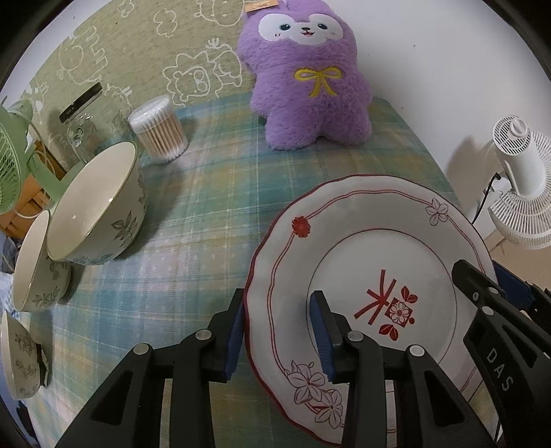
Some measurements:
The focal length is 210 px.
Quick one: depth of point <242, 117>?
The camera is 0.252 metres from point <242, 117>.

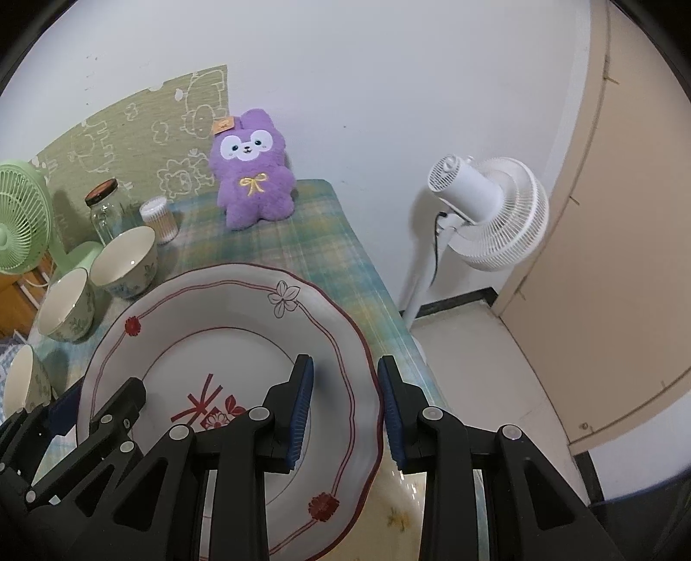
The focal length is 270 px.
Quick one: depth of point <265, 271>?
The camera is 0.147 metres from point <265, 271>.

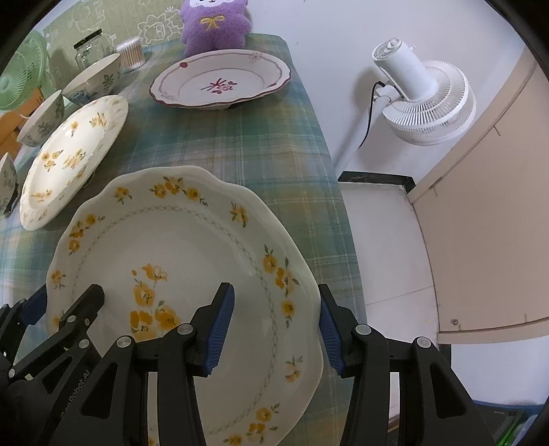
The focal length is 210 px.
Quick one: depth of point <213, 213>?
The camera is 0.132 metres from point <213, 213>.

